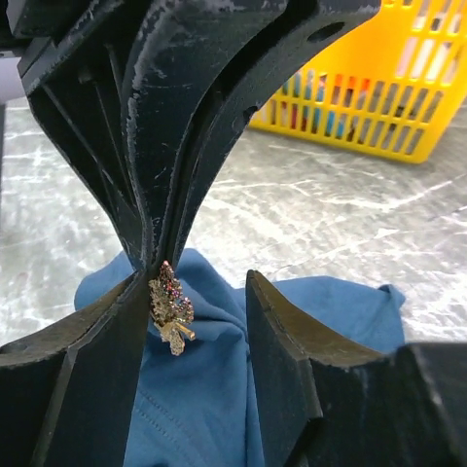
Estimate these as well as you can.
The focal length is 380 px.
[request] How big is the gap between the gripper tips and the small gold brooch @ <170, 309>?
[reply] The separation between the fingertips and the small gold brooch @ <170, 309> measures 1.5 centimetres.
